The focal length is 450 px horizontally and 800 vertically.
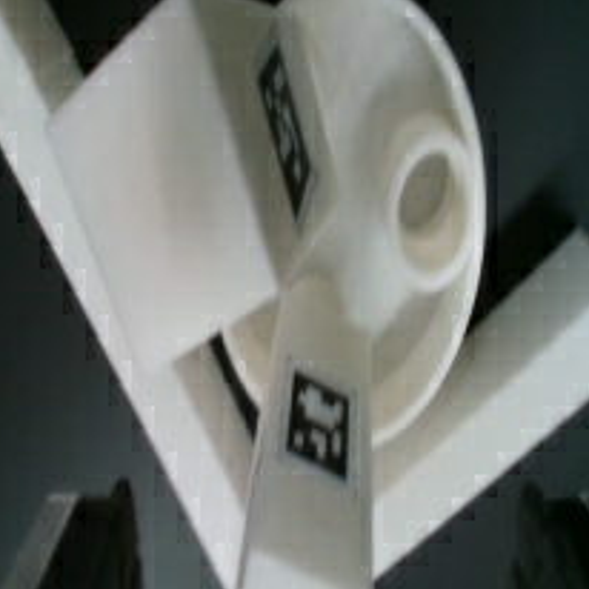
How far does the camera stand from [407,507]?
192 mm

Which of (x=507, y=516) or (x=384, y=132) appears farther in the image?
(x=507, y=516)

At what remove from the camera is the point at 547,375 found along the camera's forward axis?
0.175m

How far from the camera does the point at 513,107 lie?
0.181m

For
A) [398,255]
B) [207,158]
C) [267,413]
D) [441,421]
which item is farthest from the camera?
[441,421]

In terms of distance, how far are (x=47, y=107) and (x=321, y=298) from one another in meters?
0.109

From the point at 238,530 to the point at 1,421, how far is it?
0.130m

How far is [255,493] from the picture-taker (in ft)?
0.430

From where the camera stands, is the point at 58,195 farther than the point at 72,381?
No

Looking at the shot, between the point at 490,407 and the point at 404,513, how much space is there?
0.043 m

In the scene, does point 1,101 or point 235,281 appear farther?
point 1,101

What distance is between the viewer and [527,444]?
182 millimetres

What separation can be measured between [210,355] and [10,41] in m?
0.103

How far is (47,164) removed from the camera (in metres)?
0.164

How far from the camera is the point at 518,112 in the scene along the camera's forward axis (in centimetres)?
18.2

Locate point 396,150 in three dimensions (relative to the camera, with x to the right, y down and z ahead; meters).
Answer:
(0.038, -0.030, 0.169)

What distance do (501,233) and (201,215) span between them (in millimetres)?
152

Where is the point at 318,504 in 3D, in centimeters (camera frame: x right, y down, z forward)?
(0.7, 3.5, 13.3)

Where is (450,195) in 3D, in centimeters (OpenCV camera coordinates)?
(6.2, -2.2, 17.9)

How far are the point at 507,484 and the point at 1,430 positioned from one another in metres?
0.255

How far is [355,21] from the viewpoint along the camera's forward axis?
16.7 centimetres

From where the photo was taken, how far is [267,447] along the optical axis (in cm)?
13.7

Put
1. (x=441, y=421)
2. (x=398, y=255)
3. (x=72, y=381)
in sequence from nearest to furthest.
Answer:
(x=398, y=255), (x=441, y=421), (x=72, y=381)
